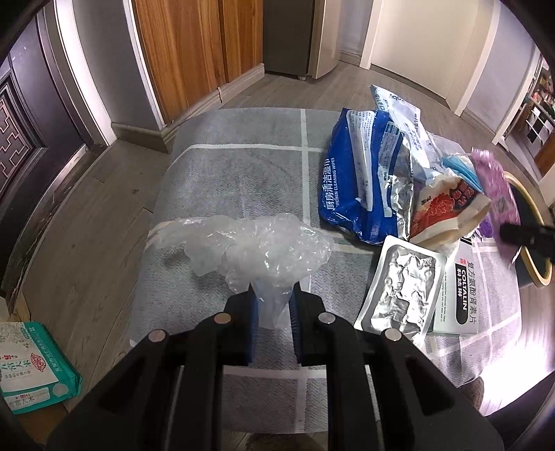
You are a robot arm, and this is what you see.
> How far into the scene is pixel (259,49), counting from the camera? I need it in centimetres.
approximately 68 cm
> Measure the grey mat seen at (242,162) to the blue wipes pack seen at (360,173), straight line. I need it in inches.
approximately 5 in
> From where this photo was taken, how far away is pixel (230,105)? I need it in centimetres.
approximately 71 cm
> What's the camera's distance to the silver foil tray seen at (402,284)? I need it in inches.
approximately 6 in
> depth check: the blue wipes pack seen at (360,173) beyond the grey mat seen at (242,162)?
no
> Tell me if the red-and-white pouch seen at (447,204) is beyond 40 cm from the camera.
no
